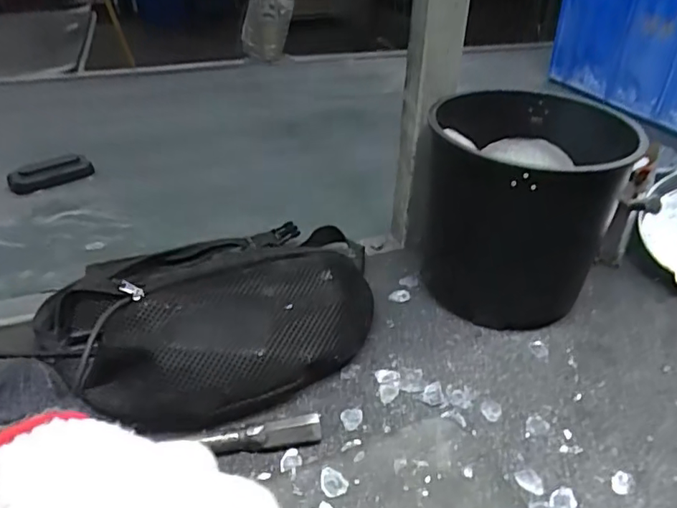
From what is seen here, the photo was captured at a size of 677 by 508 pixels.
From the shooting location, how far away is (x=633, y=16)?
105.2 centimetres

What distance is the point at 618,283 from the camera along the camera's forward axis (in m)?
0.609

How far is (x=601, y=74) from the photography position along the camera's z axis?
3.845ft

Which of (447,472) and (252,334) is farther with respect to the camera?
(252,334)

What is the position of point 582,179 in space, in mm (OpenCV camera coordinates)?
(191, -58, 428)

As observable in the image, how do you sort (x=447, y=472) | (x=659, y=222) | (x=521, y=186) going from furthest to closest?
(x=659, y=222)
(x=521, y=186)
(x=447, y=472)

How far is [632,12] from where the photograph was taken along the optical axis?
3.460 feet

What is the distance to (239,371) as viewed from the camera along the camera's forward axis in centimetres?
42.2

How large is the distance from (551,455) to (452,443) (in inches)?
3.50

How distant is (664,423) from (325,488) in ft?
0.938

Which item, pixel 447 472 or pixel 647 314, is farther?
pixel 647 314

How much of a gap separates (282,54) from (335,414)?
4.837 ft

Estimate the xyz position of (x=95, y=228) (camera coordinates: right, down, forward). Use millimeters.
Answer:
(-322, -34, 725)

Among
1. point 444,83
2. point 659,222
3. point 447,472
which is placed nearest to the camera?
point 447,472

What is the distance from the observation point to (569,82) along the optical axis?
1.253 m

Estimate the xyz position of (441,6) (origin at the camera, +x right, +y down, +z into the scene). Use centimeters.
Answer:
(9.3, -22.3, 49.4)

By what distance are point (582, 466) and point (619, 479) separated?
0.025 m

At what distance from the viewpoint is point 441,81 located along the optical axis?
0.530 m

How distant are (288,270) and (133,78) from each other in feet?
3.750

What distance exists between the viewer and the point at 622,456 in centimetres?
41.4

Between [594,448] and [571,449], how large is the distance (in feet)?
0.063

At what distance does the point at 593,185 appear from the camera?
1.425 ft

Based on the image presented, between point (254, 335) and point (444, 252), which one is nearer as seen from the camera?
point (254, 335)
